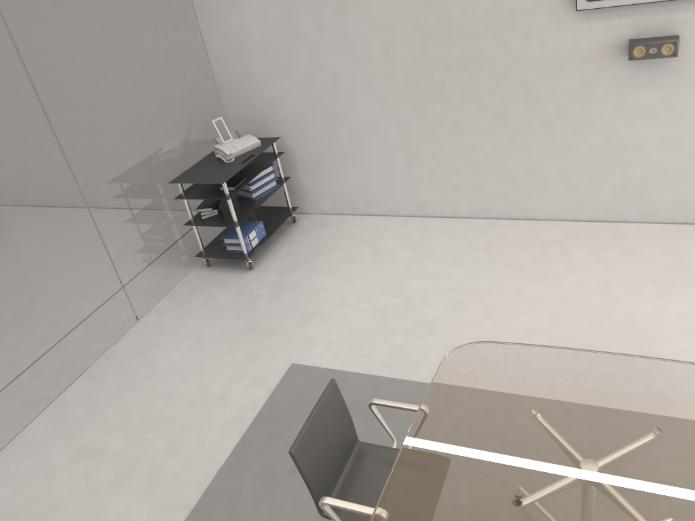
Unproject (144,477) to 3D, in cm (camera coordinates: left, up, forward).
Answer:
(116, -124, 343)

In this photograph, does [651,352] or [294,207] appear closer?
[651,352]

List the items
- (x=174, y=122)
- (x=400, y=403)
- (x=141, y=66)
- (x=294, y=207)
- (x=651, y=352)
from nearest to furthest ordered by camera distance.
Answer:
(x=400, y=403) < (x=651, y=352) < (x=141, y=66) < (x=174, y=122) < (x=294, y=207)

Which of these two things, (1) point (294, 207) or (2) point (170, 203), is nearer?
(2) point (170, 203)

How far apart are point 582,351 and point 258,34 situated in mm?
3900

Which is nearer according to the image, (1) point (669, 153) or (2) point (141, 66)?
(1) point (669, 153)

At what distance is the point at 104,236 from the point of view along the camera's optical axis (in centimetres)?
451

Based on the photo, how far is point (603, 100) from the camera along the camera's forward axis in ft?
14.4

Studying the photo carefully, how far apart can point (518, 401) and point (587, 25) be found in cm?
297

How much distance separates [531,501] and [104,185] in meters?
3.71

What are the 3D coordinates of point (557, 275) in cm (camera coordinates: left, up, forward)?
(-153, -11, 438)

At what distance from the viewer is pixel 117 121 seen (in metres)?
4.56

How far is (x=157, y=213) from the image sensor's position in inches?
197

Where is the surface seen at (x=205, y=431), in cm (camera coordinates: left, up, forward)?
(86, -104, 366)

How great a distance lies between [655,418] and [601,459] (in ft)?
0.96

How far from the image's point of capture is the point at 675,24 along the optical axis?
13.0 ft

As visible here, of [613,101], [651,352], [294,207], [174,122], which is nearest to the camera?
[651,352]

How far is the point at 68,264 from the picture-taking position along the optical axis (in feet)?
13.9

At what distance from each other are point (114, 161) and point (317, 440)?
3.03m

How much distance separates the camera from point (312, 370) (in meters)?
3.96

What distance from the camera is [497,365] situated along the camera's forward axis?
265 centimetres

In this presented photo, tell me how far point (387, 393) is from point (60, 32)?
3.23 m

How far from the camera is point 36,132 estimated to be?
395cm
